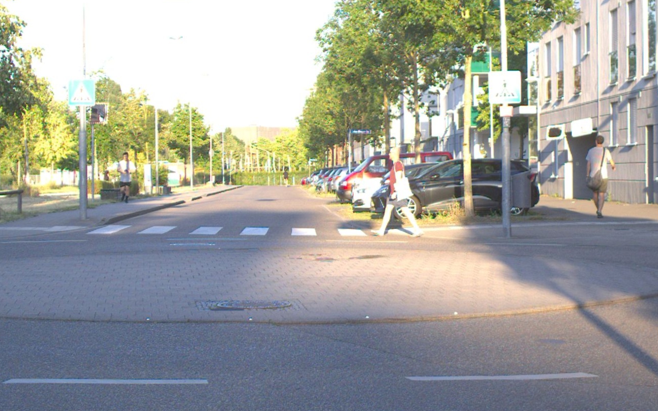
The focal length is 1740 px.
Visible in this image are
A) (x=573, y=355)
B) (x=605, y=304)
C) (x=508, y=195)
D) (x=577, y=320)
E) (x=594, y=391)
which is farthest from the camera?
(x=508, y=195)

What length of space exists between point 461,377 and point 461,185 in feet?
98.9

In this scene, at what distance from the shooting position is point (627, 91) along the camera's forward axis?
53864 mm

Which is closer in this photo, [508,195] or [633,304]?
[633,304]

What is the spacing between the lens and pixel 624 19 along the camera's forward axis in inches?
2126

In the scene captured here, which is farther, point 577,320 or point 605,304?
point 605,304

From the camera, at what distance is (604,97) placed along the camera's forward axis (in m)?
58.0

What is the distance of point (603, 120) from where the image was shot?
185 feet

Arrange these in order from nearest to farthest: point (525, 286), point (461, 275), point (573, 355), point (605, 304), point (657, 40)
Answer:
point (573, 355)
point (605, 304)
point (525, 286)
point (461, 275)
point (657, 40)

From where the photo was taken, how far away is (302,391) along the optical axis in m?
12.4

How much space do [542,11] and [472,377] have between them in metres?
25.6

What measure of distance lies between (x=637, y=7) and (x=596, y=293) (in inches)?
1313

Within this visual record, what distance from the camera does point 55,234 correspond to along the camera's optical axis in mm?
33254

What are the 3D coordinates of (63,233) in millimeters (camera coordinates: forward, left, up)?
(33401, 5090, -545)

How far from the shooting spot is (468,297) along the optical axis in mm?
19539

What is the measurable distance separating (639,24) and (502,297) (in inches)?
1327

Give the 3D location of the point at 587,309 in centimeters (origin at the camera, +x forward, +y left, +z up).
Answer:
(1830, -271, -109)

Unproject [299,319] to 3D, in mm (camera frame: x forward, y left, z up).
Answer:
(17187, 288, -1115)

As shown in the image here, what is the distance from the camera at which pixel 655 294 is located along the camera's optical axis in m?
19.7

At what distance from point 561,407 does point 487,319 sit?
19.3 feet

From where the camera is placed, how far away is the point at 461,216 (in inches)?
1555

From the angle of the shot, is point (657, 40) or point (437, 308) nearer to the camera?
point (437, 308)

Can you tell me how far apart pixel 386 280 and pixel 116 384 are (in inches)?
357
